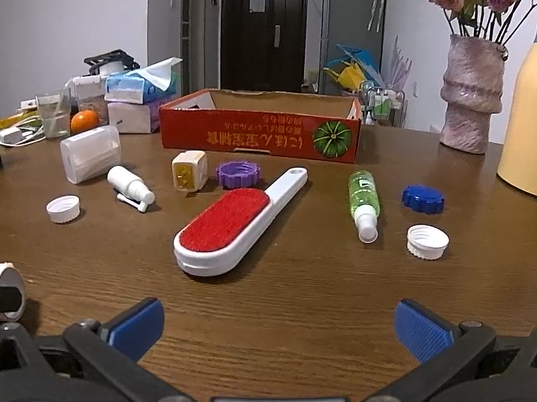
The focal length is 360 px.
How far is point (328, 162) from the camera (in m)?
0.535
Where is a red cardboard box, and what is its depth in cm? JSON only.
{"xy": [261, 133], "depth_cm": 53.5}
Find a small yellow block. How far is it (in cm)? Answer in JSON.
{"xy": [189, 171], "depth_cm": 41.0}
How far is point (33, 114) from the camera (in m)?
0.713
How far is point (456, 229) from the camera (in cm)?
36.9
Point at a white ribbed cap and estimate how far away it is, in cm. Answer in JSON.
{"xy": [426, 242], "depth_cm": 31.3}
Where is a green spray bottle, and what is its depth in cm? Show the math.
Pixel: (362, 198)
Endpoints: (349, 209), (379, 204)
Apparent size = √((379 − 349)² + (209 − 204)²) = 30 px
Physical size ≈ 3.2 cm
Depth = focal length × physical size ÷ apparent size = 360 × 3.2 ÷ 30 = 38.4 cm
